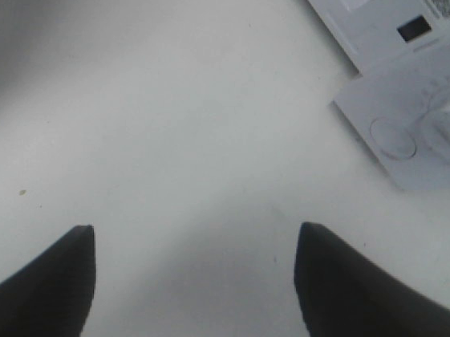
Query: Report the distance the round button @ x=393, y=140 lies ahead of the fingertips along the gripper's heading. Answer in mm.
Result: 167mm from the fingertips.
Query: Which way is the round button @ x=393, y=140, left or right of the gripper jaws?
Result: For the round button @ x=393, y=140, it's right.
